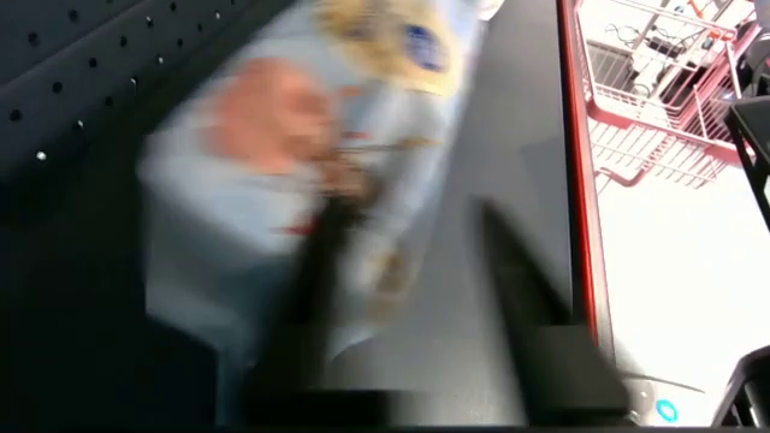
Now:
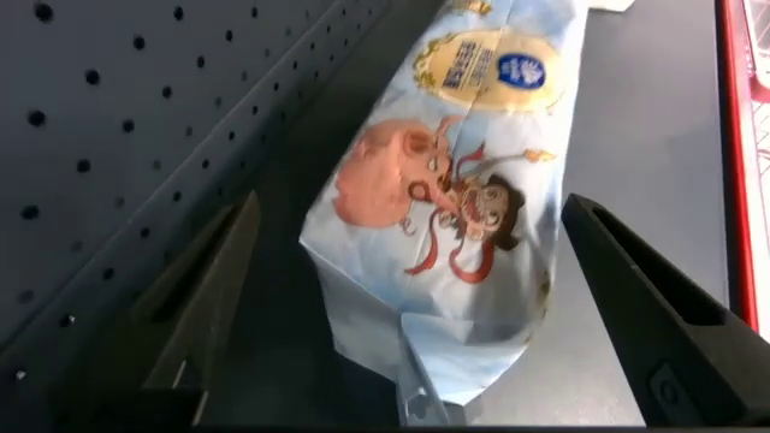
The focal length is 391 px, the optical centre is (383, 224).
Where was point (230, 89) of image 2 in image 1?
[53, 28]
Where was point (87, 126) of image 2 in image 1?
out of view
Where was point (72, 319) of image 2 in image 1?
out of view
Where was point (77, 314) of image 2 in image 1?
out of view
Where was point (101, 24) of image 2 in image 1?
out of view
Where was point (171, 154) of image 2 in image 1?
out of view
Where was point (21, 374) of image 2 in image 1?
out of view
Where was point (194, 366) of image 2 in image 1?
on the gripper
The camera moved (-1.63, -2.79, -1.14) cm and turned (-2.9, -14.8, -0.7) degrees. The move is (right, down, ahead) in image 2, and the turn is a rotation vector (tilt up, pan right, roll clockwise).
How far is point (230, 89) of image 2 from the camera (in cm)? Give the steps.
In image 1: (53, 28)
Lens distortion: small
Without the rotation = (53, 28) rotated by (2.9, 14.8, 0.7) degrees = (194, 33)
Parallax in y = 33 − 89 = -56 px
Pixels from centre = 33 − 224 = -191 px
Depth = (focal length × move down − pixels from centre × move ahead) / parallax = (391 × (-2.79) − (-191) × (-1.14)) / (-56) = (-1090.89 − 217.74) / (-56) = -1308.63 / (-56) = 23.4 cm
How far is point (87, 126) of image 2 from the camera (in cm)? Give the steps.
In image 1: out of view, so can't triangulate
Depth by eye ≈ 16.4 cm
